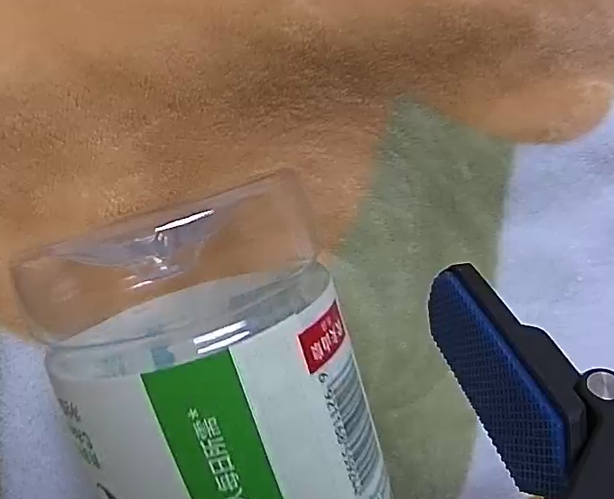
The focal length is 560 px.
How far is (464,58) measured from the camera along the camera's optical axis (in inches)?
5.69

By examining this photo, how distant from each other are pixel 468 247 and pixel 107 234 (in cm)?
9.9

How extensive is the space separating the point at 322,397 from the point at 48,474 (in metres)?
0.093

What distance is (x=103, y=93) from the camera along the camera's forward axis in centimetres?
12.3

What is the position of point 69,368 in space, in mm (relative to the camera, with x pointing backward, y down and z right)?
(-93, 23, -41)

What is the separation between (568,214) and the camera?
0.538 feet

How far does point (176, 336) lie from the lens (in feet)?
0.293

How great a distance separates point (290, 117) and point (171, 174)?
3.3 centimetres

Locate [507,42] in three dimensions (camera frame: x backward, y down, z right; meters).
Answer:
(-0.146, -0.056, 0.060)

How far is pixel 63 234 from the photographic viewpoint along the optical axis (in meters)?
0.128

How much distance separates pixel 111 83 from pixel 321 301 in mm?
73

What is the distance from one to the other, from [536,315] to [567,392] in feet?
0.297

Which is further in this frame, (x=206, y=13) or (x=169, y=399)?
(x=206, y=13)

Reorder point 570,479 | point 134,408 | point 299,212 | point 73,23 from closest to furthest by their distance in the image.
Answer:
point 570,479 → point 134,408 → point 73,23 → point 299,212

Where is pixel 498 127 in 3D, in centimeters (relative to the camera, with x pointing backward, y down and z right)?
(-15.2, -3.2, 5.6)

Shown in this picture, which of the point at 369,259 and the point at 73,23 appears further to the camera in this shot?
the point at 369,259

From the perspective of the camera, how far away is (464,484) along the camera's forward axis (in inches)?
6.83

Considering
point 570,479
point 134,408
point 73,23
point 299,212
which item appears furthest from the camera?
point 299,212

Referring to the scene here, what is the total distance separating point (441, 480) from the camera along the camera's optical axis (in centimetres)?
17.0

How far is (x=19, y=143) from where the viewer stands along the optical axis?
0.120 meters

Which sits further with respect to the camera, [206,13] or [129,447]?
[206,13]

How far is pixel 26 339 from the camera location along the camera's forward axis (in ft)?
0.429
